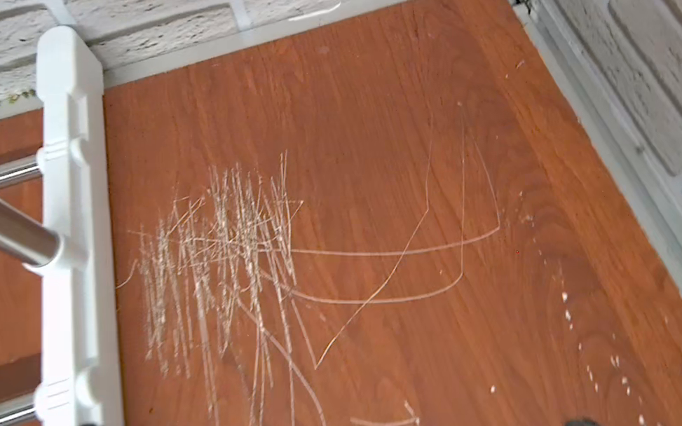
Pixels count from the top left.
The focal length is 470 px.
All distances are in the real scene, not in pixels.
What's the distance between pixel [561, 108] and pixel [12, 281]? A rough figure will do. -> 44 cm
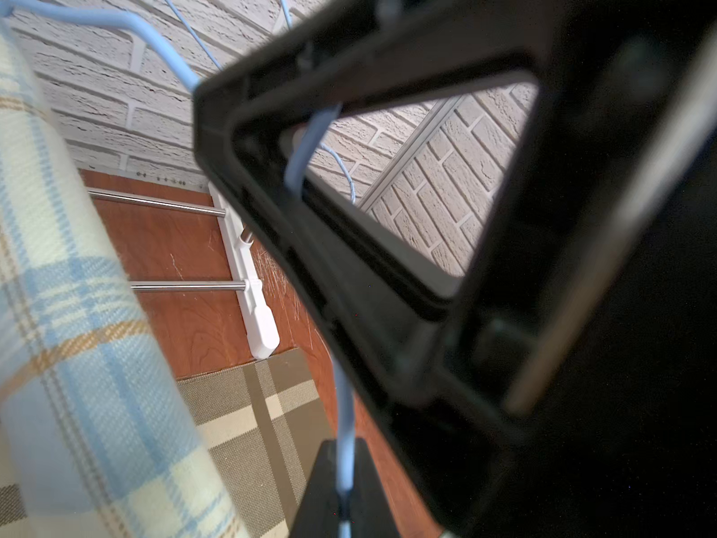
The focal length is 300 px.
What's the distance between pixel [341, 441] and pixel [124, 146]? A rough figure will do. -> 65 cm
